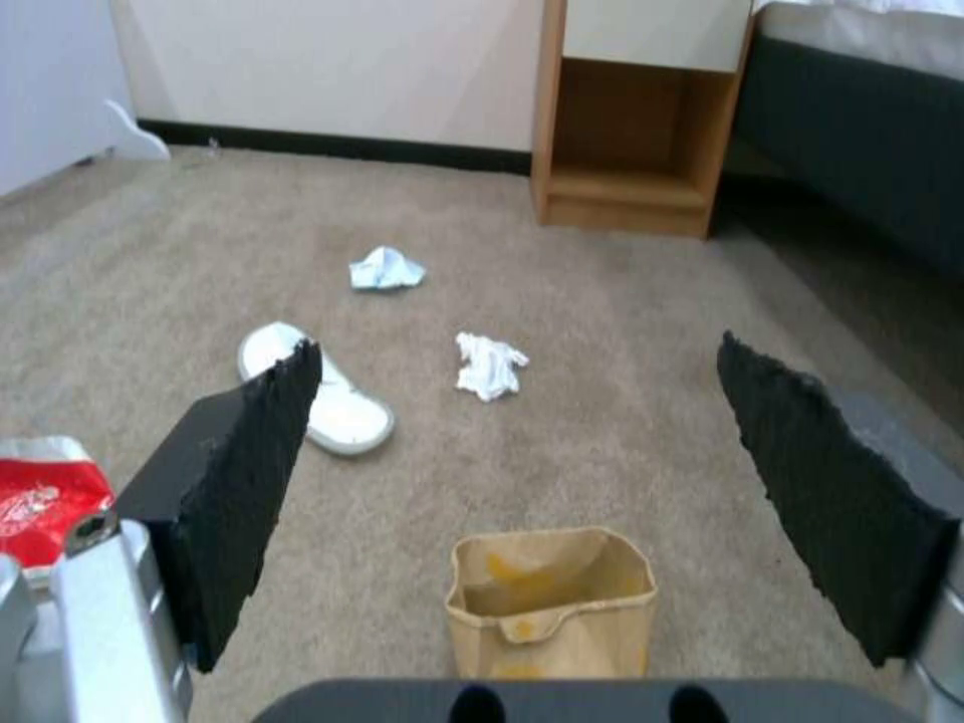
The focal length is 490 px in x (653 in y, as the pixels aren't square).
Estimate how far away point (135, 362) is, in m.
0.69
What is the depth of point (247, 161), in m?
1.34
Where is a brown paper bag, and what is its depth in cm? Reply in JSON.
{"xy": [553, 604], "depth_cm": 44.2}
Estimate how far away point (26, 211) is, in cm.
102.3
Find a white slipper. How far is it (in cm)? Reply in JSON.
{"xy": [349, 423], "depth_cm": 59.7}
